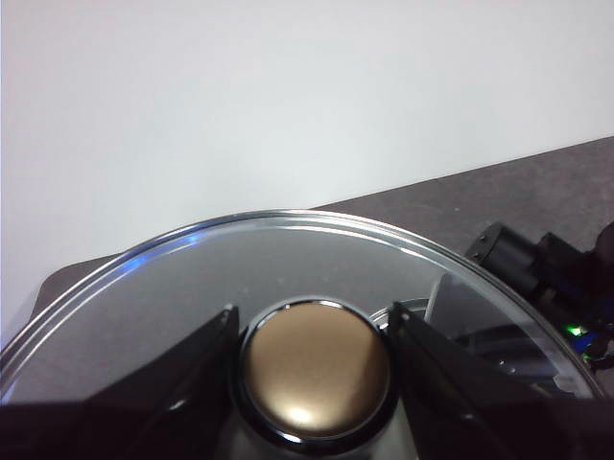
is the spot at (46,367) behind the spot at (215,353) depth-wise
A: No B: Yes
Answer:
B
Which one's further back, the spot at (389,159) or the spot at (511,423)?
A: the spot at (511,423) B: the spot at (389,159)
Answer:
B
The spot at (298,110): how much farther than the spot at (176,446)?
A: 2243 mm B: 1300 mm C: 754 mm
Answer:
C
Tell me the distance from the camera to the spot at (126,444).
A: 65 mm B: 33 mm C: 127 mm
Answer:
A
Give the 3D distance separating the spot at (215,353) and the spot at (176,446).
A: 11 mm B: 91 mm C: 45 mm D: 22 mm
Answer:
D
